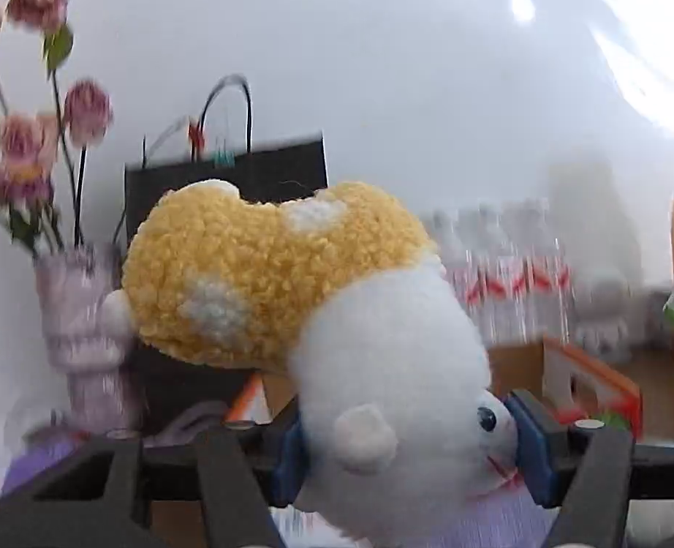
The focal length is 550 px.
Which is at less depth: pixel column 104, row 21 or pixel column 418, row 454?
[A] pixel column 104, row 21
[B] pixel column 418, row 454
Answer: B
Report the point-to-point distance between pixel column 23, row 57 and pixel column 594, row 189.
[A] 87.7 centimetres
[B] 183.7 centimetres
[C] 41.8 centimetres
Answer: A
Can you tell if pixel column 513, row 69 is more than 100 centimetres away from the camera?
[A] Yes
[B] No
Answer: B
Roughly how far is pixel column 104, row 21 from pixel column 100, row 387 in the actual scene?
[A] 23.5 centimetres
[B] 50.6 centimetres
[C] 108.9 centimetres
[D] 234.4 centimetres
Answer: B
